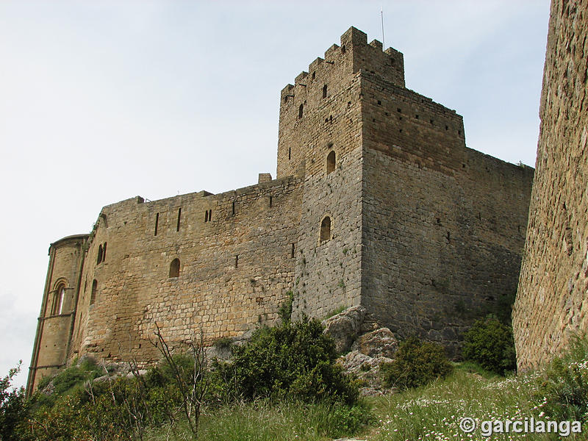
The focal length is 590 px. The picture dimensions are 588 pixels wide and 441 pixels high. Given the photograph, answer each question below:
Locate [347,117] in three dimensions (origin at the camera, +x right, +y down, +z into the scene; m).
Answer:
(1.58, -3.06, 17.55)

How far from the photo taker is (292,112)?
23.7m

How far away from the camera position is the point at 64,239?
2848cm

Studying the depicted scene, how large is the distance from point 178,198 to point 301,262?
6.98 m

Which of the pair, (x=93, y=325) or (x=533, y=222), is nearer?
(x=533, y=222)

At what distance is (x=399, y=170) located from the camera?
1697cm

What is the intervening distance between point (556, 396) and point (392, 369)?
672 cm

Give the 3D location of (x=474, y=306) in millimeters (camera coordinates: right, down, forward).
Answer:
(5066, 2404, 16625)

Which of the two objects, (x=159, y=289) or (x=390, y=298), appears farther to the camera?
(x=159, y=289)

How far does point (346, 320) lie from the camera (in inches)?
547

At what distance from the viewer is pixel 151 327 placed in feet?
66.8

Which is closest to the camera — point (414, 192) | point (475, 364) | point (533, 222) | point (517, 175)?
point (533, 222)

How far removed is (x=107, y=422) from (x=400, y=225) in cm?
937

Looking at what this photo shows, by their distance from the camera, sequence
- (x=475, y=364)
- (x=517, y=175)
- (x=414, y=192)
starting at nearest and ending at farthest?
1. (x=475, y=364)
2. (x=414, y=192)
3. (x=517, y=175)

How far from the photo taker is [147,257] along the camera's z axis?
2178 centimetres

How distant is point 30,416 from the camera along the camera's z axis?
33.4ft

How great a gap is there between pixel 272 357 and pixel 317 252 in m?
6.07

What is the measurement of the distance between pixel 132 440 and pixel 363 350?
6699 mm

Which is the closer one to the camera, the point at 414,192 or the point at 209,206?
the point at 414,192

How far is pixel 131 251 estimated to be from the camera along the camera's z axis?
877 inches

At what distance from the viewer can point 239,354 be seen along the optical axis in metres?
11.4

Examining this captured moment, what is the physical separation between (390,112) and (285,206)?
4.55 metres

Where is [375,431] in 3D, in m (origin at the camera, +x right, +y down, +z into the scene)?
(1.20, 3.08, 8.65)
